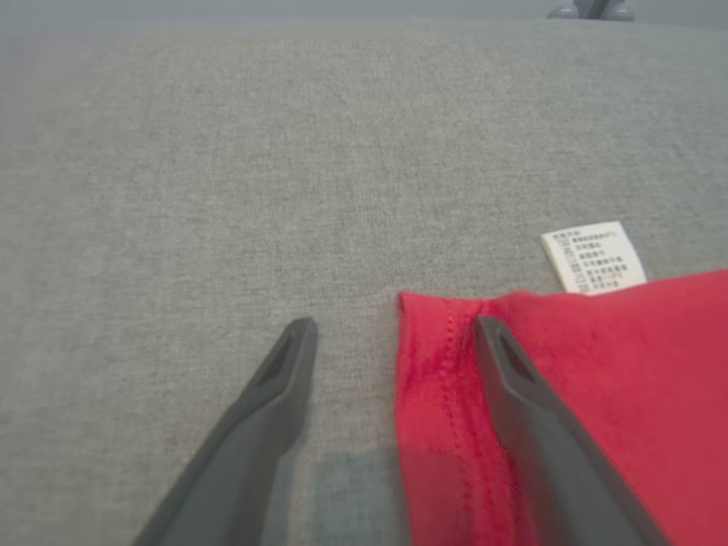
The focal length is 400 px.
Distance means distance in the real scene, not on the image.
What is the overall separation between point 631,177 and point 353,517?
0.14 metres

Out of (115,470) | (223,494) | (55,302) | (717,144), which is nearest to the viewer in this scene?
(223,494)

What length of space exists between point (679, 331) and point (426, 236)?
72 millimetres

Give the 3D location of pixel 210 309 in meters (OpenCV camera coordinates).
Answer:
(-0.038, 0.009, 0.105)

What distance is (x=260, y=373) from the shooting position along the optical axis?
0.09 meters

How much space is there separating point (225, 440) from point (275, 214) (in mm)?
68

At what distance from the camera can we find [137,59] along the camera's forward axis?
0.17 m

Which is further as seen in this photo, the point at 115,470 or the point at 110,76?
the point at 110,76

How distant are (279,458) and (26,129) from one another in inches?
5.59

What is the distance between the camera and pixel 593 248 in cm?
11.4

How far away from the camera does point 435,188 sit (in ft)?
0.42

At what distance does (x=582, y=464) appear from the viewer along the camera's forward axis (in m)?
0.06

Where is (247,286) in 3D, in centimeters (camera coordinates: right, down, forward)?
(-3.0, 0.4, 10.8)

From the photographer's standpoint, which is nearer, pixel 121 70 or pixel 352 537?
pixel 352 537

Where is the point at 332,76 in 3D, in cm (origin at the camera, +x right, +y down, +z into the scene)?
(-1.2, -7.6, 16.2)

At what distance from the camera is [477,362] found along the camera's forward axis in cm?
9.4

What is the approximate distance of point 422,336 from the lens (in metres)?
0.10

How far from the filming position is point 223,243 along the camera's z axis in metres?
0.12

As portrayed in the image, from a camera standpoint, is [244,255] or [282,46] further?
[282,46]

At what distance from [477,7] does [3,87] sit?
1.443ft

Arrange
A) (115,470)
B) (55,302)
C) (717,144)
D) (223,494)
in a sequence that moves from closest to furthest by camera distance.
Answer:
(223,494) < (115,470) < (55,302) < (717,144)

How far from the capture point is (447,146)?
13.9 centimetres

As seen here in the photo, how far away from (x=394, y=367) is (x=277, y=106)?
0.10m
